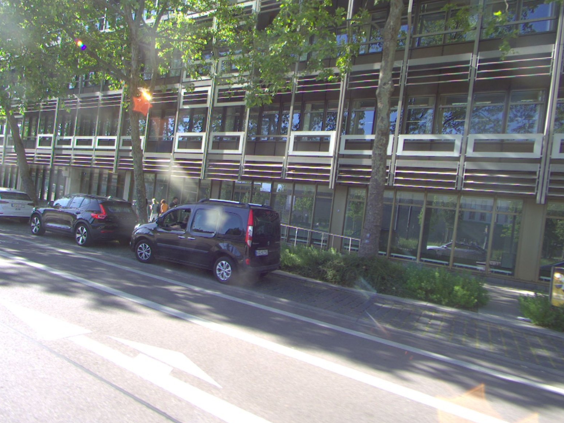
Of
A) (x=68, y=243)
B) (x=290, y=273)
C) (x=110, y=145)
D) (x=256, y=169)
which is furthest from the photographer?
(x=110, y=145)

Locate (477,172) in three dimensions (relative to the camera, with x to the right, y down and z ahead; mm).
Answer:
(7716, -1481, 14953)

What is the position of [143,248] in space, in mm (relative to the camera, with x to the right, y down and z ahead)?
(-3726, 936, 9393)

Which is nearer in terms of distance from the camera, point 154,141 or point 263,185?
point 263,185

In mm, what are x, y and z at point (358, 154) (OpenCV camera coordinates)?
(3277, -2395, 16052)

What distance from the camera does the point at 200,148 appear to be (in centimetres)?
2150

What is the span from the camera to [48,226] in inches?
459

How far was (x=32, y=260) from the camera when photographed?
305 inches

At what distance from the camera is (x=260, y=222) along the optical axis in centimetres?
835

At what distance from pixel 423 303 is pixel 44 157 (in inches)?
1152

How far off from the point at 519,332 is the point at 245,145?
47.0 ft

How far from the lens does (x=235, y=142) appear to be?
20402mm

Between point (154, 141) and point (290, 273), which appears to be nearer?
point (290, 273)

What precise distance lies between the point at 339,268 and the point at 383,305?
1.87 meters

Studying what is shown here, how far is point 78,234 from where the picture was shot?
11.1m

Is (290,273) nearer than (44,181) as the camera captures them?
Yes

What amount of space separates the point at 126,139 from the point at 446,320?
2151cm

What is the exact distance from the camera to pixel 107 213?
11.0 m

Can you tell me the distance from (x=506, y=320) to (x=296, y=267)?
514 cm

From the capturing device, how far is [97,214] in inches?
427

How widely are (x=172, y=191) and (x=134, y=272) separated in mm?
20449

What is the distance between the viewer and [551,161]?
13.8 meters

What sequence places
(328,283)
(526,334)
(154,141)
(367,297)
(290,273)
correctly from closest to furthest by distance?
(526,334) < (367,297) < (328,283) < (290,273) < (154,141)
